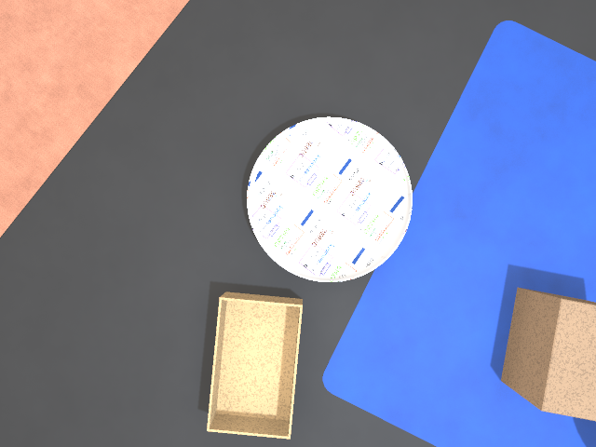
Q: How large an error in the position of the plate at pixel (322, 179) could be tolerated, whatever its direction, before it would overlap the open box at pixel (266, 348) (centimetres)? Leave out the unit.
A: 2
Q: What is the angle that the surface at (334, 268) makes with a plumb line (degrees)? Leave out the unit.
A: 65
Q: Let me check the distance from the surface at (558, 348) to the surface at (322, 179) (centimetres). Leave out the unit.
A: 24
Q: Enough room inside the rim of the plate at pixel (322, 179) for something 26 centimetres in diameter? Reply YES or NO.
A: NO
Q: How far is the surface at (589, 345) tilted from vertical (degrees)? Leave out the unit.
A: 90
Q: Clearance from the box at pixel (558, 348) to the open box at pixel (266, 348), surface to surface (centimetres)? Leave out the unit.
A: 20
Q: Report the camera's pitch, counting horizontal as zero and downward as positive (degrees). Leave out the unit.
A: 89
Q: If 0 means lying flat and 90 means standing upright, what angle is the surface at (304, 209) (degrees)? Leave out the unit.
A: 0
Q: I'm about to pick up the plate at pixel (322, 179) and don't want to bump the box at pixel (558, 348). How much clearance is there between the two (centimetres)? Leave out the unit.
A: 12
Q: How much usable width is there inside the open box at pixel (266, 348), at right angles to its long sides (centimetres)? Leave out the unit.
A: 7
